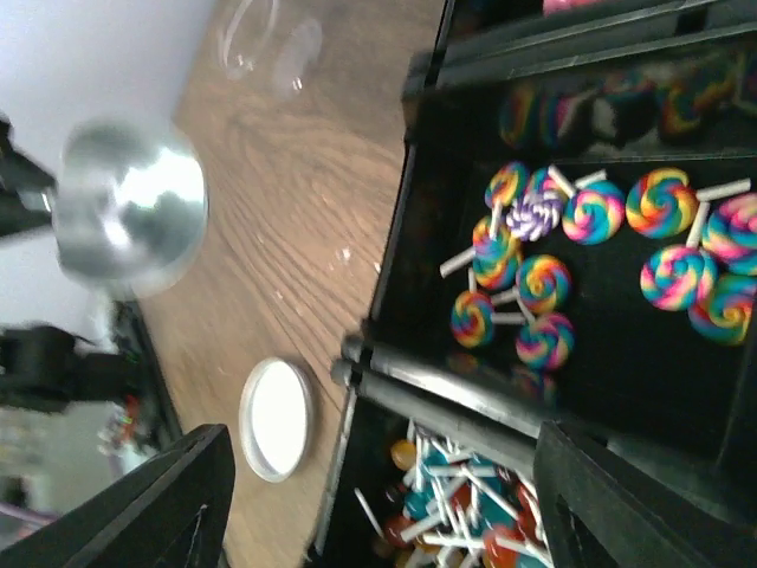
1. If a sideways scanning beam hits the rainbow lollipop located at <722, 318> after the round white lid located at <277, 399>, is it travelling toward the left or right?
Right.
2. Counting objects from the left edge of the photo, would the rainbow lollipop located at <722, 318> be counted before the round white lid located at <277, 399>?
No.
3. To bring the black tray located at <645, 378> to the middle of the view, should the image content be dragged right or left?
Left.
4. If a background remover erased everything farther away than the nearer of the rainbow lollipop located at <722, 318> and the round white lid located at <277, 399>, would the rainbow lollipop located at <722, 318> survive?
Yes.
